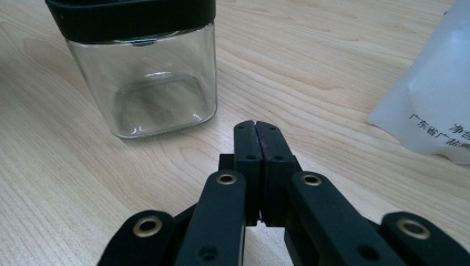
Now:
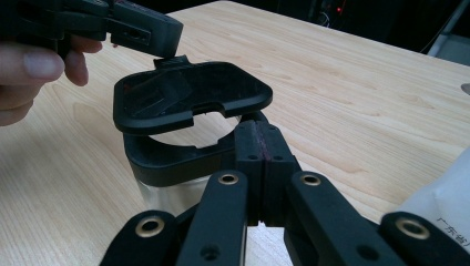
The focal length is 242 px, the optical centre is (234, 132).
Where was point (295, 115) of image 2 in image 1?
[269, 42]
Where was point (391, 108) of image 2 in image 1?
[371, 33]
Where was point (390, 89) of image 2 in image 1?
[371, 18]
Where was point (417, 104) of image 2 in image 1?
[398, 30]
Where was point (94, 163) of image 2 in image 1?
[47, 91]
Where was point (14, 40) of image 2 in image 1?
out of view
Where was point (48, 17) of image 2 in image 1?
out of view
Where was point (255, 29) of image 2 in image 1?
out of view
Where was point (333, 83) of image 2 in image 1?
[311, 14]
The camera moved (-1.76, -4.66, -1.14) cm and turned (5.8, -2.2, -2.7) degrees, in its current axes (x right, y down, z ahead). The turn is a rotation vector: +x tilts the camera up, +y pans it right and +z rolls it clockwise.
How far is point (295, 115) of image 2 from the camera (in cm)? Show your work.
Same point in image 1: (269, 42)
Lens distortion: small
Without the rotation = (269, 42) rotated by (-5.8, 2.2, 2.7) degrees = (281, 70)
Parallax in y = 70 - 115 = -45 px
Pixels from centre = 70 - 132 = -62 px
Depth = (focal length · move down - pixels from centre · move ahead) / parallax = (242 · (-4.66) - (-62) · (-1.14)) / (-45) = (-1127.72 - 70.68) / (-45) = -1198.4 / (-45) = 26.6 cm
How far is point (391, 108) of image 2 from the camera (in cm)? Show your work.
Same point in image 1: (371, 33)
Lens distortion: small
Without the rotation = (371, 33) rotated by (-5.8, 2.2, 2.7) degrees = (382, 65)
Parallax in y = 65 - 108 = -43 px
Pixels from centre = 65 - 132 = -67 px
Depth = (focal length · move down - pixels from centre · move ahead) / parallax = (242 · (-4.66) - (-67) · (-1.14)) / (-43) = (-1127.72 - 76.38) / (-43) = -1204.1 / (-43) = 28.0 cm
